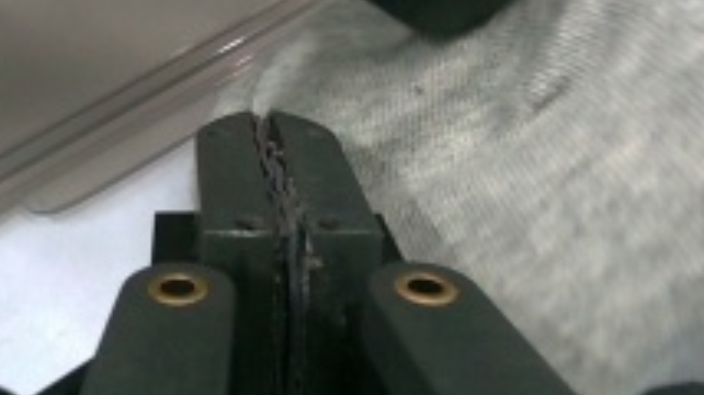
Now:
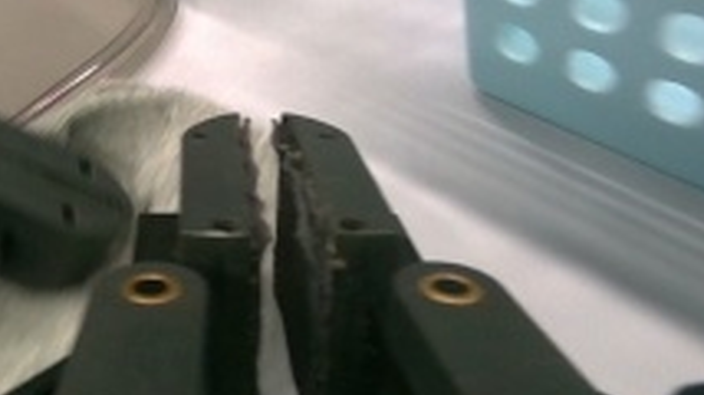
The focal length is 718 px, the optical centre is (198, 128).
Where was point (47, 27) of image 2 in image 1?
out of view
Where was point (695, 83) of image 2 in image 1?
out of view
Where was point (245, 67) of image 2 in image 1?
out of view
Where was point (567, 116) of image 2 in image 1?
out of view
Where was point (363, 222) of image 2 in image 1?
on the gripper
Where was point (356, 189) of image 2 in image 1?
on the gripper
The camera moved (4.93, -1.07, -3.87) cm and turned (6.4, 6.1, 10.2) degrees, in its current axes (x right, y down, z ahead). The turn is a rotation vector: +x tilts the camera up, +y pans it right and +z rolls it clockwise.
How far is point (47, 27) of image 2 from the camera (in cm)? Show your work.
Match in image 1: out of view, so can't triangulate
Depth ≈ 22.6 cm
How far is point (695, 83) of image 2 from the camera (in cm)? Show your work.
Match in image 1: out of view, so can't triangulate
Depth ≈ 11.7 cm
